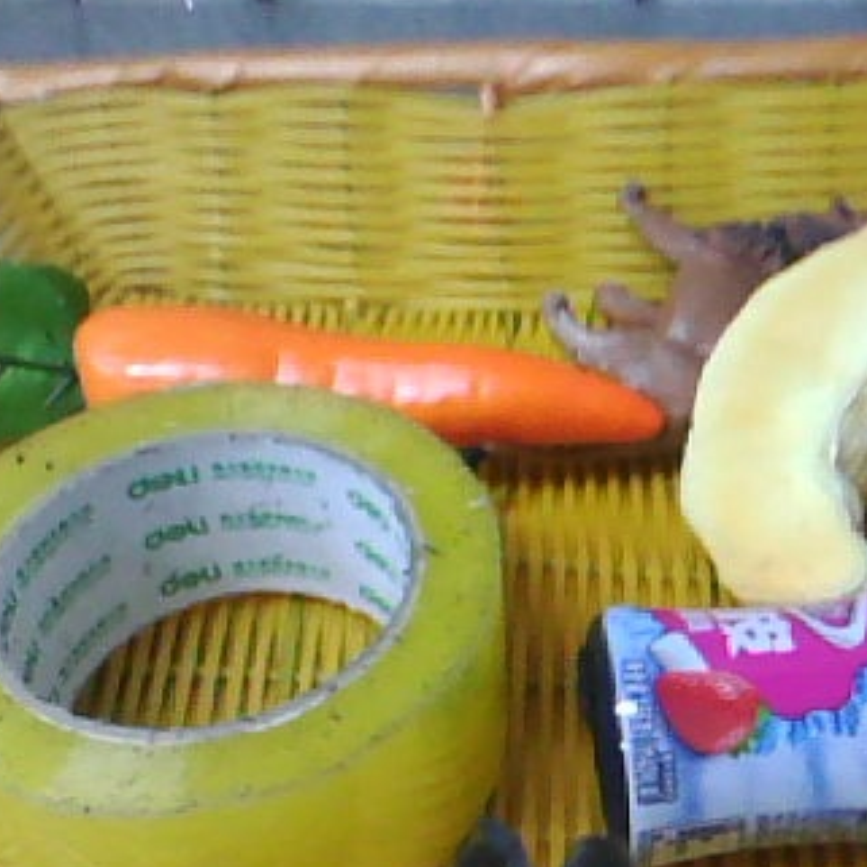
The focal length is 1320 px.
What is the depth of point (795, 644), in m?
0.229
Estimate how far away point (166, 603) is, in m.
0.298
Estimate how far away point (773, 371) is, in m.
0.297
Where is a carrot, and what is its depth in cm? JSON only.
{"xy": [471, 392], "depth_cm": 31.1}
